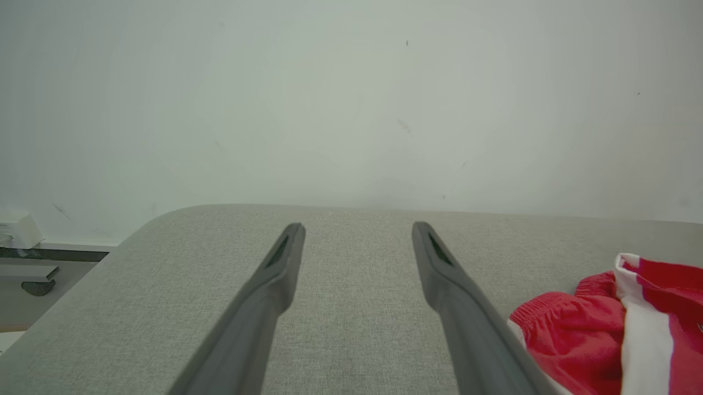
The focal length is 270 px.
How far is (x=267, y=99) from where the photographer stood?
1.906 feet

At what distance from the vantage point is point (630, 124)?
0.617m

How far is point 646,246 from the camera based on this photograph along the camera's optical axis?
0.361m

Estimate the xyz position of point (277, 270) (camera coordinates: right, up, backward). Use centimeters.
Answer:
(-2.3, -1.9, -8.3)

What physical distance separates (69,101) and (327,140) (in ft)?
1.939

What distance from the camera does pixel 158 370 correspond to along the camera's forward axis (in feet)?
0.637

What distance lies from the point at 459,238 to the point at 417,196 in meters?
0.360

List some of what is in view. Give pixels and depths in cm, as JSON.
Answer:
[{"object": "garment", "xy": [570, 339], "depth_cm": 18.6}]

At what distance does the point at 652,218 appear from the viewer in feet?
2.466

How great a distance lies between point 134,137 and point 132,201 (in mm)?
179

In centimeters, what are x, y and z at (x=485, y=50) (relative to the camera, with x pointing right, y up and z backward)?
(27.5, 32.9, -54.2)

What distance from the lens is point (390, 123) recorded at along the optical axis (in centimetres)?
61.1

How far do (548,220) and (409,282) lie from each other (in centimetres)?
31.0

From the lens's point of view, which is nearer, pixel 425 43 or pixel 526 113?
pixel 425 43

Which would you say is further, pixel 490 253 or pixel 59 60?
pixel 59 60

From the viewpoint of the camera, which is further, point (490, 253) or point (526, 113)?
point (526, 113)

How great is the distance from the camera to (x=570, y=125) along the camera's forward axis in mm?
618

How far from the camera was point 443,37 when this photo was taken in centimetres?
53.0
